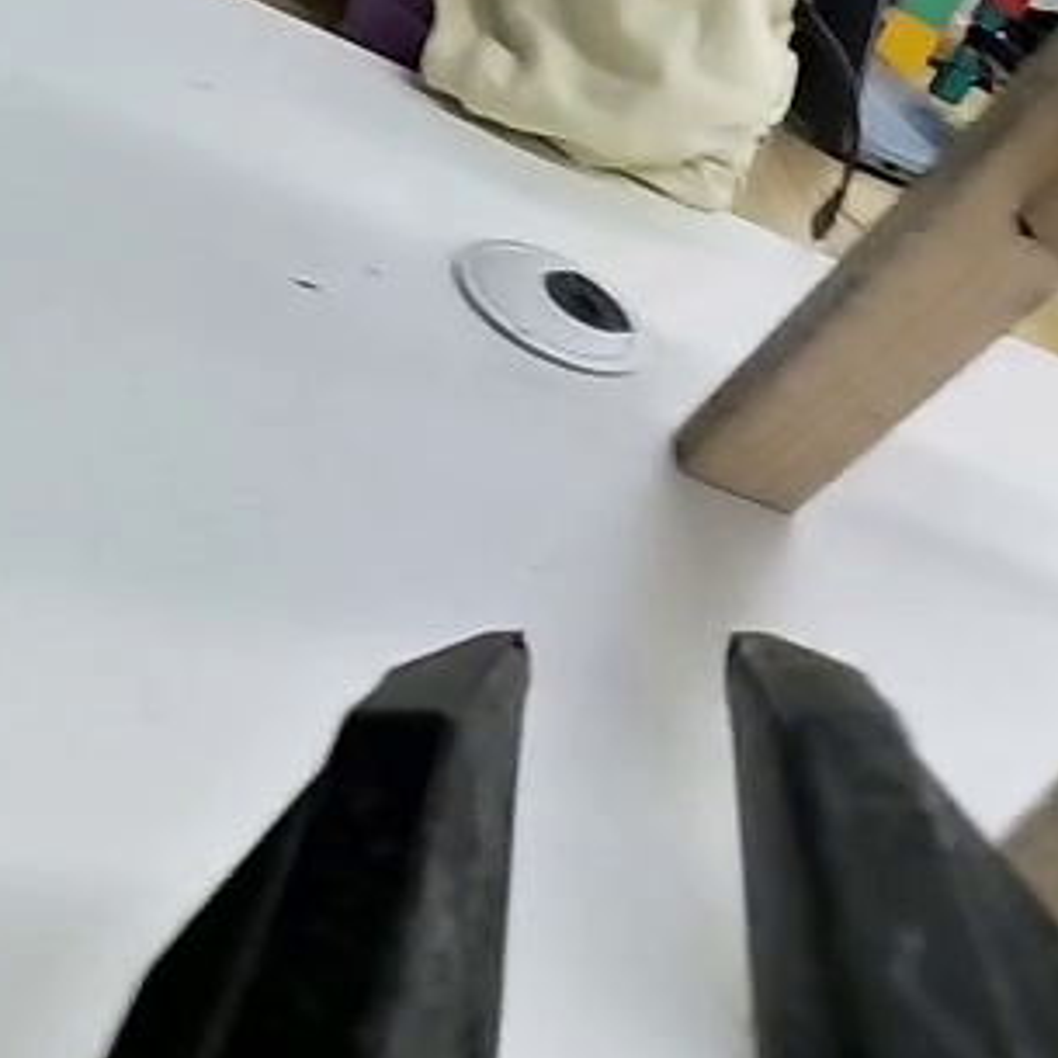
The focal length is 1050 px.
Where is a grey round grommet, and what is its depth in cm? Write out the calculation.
Position in the image: (522, 289)
Edge pixels: (463, 250), (636, 365)
Apparent span = √((636 − 463)² + (365 − 250)²) = 208 px
Real span ≈ 5.8 cm
Depth = focal length × real span ÷ apparent span = 1050 × 5.8 ÷ 208 = 29.3 cm
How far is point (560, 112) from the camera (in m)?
0.366
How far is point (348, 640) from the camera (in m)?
0.181
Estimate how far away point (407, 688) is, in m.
0.081
